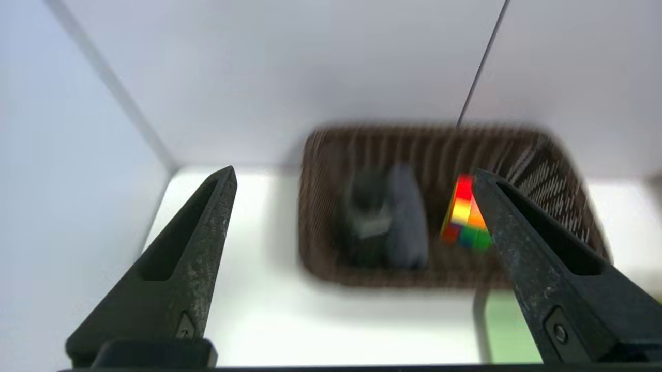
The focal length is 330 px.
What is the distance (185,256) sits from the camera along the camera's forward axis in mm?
81

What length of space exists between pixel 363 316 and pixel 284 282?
105 mm

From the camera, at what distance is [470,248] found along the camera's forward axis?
1.362 feet

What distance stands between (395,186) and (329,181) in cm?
8.8

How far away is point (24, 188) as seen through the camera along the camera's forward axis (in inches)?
10.86

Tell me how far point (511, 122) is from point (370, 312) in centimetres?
28.0

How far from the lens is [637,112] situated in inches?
14.54

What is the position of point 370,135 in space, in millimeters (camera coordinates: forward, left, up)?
(404, -49, 64)

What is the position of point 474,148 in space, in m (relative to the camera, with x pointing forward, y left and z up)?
(0.410, -0.177, 0.049)

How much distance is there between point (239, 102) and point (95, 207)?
0.195m

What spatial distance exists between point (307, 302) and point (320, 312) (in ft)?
0.065

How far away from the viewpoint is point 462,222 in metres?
0.378

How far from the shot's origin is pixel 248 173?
0.515m

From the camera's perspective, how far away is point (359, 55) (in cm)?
33.1

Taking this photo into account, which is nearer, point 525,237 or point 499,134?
point 525,237

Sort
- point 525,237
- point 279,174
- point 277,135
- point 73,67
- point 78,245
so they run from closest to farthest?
point 525,237, point 73,67, point 78,245, point 277,135, point 279,174

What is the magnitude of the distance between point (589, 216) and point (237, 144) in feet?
1.392

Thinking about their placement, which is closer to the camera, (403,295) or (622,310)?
(622,310)

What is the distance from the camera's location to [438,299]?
39.3 cm

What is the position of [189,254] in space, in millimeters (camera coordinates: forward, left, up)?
(81, 35, -16)

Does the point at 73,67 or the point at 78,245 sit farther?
the point at 78,245

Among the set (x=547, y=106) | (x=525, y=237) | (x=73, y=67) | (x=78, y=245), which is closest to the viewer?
(x=525, y=237)

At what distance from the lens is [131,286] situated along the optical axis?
7.2 cm
